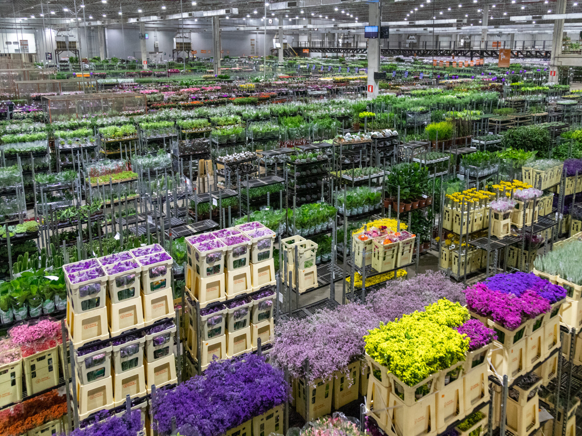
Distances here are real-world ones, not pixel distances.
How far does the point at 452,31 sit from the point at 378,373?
3202cm

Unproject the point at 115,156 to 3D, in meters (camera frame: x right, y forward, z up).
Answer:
(-4.24, 11.47, 1.48)

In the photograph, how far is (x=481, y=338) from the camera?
3322mm

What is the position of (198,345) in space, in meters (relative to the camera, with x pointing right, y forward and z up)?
(-0.89, 4.57, -1.24)

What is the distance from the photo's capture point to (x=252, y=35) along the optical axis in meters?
48.5

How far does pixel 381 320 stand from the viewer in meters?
4.30

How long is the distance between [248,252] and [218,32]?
25018mm

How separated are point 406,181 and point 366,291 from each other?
2234 mm

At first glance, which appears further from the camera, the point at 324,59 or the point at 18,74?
the point at 324,59

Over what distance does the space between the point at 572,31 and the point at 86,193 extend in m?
38.5

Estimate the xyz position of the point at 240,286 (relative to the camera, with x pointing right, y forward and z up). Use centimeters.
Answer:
(-52, 482, -70)

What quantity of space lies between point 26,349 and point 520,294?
430 centimetres

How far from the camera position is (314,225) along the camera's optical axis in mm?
7020

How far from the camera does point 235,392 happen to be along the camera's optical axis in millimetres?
3437

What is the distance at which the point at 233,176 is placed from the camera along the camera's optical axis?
9837 millimetres

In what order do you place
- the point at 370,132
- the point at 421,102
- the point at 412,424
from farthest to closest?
the point at 421,102 → the point at 370,132 → the point at 412,424

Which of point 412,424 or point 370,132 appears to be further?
point 370,132

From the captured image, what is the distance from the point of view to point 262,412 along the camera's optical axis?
345 cm

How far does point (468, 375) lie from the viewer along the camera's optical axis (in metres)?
3.39

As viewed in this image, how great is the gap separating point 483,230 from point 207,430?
538cm

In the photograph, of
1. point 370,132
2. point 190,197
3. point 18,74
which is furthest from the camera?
point 18,74

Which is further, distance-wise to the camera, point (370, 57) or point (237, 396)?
point (370, 57)

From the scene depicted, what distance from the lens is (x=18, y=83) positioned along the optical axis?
19431 mm
